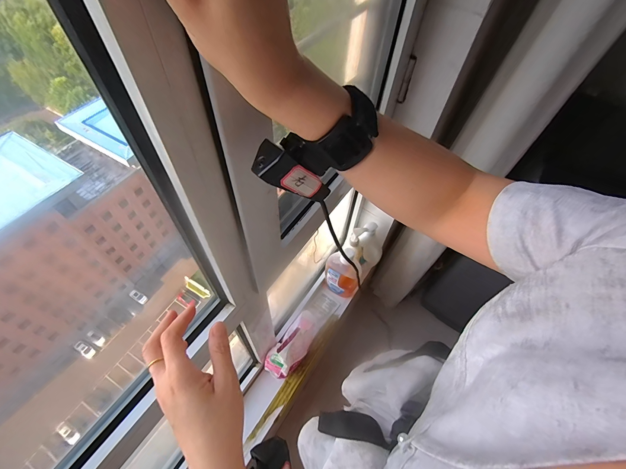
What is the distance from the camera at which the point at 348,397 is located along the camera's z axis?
0.654 meters

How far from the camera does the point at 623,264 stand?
0.176 meters

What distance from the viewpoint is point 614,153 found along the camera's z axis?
1039 mm

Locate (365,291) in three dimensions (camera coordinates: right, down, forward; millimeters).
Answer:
(254, 274, 1436)

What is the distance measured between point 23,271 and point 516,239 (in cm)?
30.8

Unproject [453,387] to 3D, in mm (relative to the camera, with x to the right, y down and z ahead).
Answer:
(129, 141, 274)

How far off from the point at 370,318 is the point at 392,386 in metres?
1.017

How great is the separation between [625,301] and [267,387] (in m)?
1.243

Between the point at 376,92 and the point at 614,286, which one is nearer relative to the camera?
the point at 614,286

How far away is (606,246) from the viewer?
0.179 metres

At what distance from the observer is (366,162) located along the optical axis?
23.7 cm

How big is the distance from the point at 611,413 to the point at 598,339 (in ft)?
0.150

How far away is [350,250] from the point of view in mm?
893

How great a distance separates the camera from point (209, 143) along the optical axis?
0.873ft

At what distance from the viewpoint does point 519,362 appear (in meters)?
0.217

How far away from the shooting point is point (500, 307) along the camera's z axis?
237 mm

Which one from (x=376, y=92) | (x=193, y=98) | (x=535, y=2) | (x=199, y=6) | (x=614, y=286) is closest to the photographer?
(x=199, y=6)

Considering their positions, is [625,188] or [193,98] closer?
[193,98]

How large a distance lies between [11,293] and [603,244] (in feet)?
1.044

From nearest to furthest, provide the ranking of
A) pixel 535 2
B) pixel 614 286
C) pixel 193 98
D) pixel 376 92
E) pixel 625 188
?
pixel 614 286
pixel 193 98
pixel 376 92
pixel 535 2
pixel 625 188

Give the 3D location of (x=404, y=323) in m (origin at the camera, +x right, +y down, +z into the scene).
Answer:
(0.422, 0.412, 1.369)

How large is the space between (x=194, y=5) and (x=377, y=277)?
1372 millimetres

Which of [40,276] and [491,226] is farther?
[491,226]
